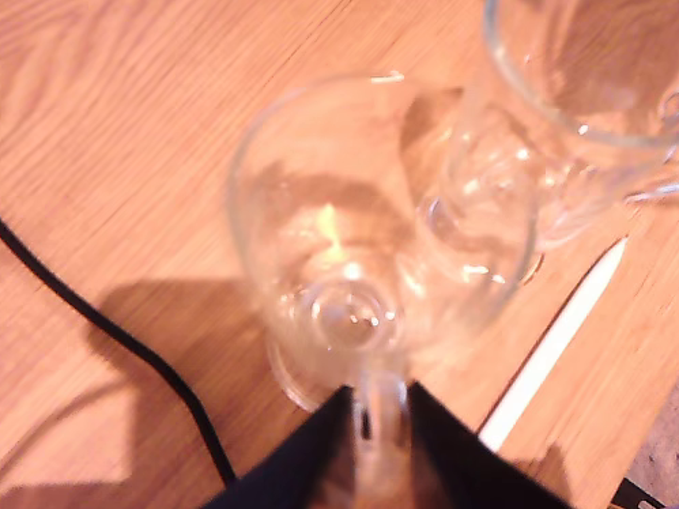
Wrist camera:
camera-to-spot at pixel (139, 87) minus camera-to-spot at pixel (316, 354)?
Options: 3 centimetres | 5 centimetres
5 centimetres

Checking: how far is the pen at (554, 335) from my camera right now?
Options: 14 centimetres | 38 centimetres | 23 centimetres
23 centimetres

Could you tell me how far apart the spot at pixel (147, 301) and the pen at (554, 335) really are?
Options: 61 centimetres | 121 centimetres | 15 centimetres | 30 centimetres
15 centimetres

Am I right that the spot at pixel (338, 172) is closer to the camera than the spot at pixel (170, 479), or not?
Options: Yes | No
No

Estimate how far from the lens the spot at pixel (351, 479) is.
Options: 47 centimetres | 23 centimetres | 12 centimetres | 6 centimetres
12 centimetres

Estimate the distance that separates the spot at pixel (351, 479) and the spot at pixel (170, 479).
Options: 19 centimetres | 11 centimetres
11 centimetres

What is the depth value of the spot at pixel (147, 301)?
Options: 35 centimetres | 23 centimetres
23 centimetres

